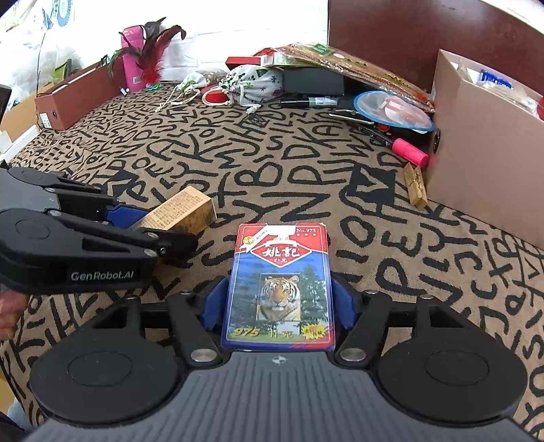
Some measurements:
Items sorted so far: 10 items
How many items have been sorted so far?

So far, 10 items have been sorted.

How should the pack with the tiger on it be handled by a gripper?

It should be gripped gently by its two opposite sides so that the pack is not crushed.

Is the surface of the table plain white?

No, it is patterned.

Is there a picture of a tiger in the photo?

Yes, a tiger's face is shown on the front of the red and blue pack.

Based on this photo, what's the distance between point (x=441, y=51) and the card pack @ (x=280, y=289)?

38.7 centimetres

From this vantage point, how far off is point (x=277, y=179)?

23.6 centimetres

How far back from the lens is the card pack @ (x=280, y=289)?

12.8 centimetres

